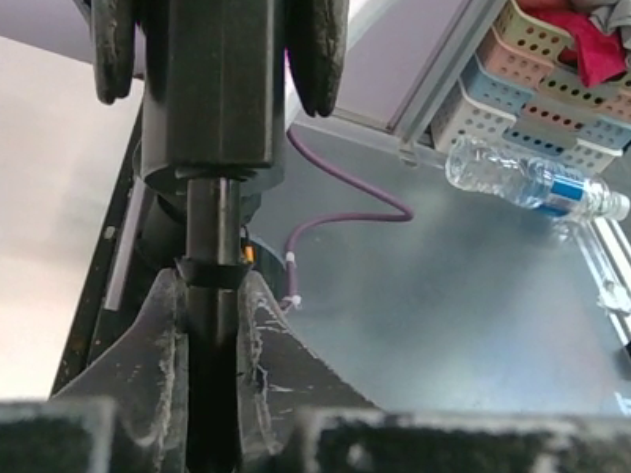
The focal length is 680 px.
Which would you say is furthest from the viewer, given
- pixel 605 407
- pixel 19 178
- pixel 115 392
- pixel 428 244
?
pixel 428 244

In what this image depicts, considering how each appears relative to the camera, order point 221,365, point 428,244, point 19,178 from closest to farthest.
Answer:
point 221,365
point 19,178
point 428,244

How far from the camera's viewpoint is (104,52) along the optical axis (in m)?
0.101

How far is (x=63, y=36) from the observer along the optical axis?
2.395ft

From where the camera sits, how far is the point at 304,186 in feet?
2.270

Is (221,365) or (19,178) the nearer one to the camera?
(221,365)

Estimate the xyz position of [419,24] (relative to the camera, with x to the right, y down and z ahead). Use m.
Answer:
(0.110, -0.231, 0.741)

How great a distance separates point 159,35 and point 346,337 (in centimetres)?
48.7

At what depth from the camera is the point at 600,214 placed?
83.1 centimetres

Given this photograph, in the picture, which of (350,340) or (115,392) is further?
(350,340)

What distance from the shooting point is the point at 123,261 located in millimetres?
518

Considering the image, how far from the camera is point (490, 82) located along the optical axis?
2.484ft

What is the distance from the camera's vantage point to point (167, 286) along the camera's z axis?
0.417 ft

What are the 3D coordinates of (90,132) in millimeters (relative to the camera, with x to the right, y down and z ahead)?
(-213, -98, 615)

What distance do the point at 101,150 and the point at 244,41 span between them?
0.545 metres

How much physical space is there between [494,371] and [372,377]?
0.126m

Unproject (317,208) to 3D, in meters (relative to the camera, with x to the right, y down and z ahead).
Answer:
(-0.001, -0.029, 0.676)

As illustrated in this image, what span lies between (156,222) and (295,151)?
26.4 cm

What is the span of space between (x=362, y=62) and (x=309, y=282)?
298 mm

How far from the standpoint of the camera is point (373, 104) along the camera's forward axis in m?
0.808

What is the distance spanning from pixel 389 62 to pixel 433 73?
51 millimetres

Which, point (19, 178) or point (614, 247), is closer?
point (19, 178)

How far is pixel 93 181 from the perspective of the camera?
575mm
